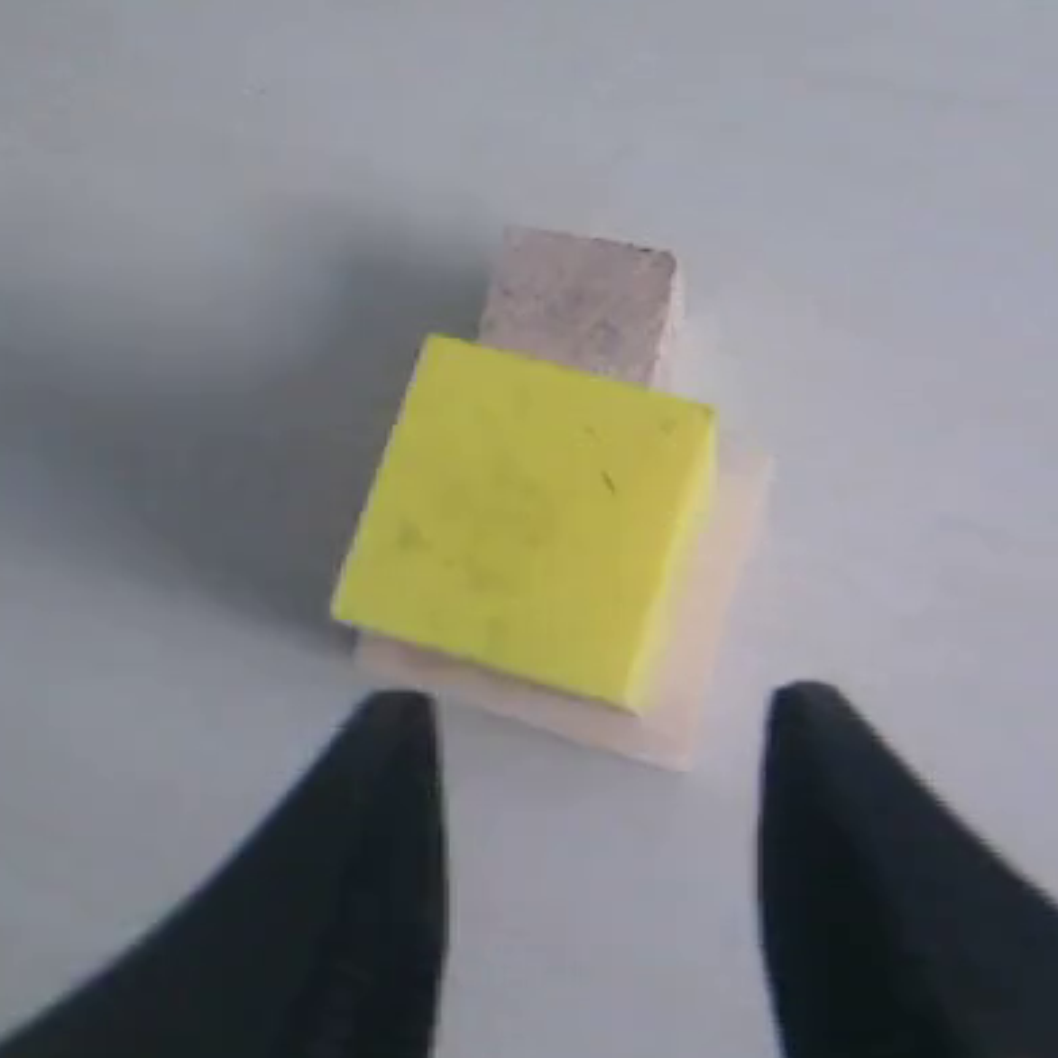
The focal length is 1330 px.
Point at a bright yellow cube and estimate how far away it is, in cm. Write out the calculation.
Pixel: (539, 496)
Edges: (379, 469), (684, 563)
Size in pixels = sqrt((684 - 379)^2 + (563 - 469)^2) = 319 px
Real size: about 6.2 cm
Depth = focal length * real size / size in pixels = 1330 * 6.2 / 319 = 25.8 cm
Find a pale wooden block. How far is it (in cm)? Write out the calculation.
Pixel: (585, 304)
Edges: (494, 279), (679, 324)
Size in pixels = sqrt((679 - 494)^2 + (324 - 279)^2) = 190 px
Real size: about 5.2 cm
Depth = focal length * real size / size in pixels = 1330 * 5.2 / 190 = 36.4 cm
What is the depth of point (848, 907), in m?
0.083
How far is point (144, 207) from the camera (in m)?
0.441
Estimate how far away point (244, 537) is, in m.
0.406
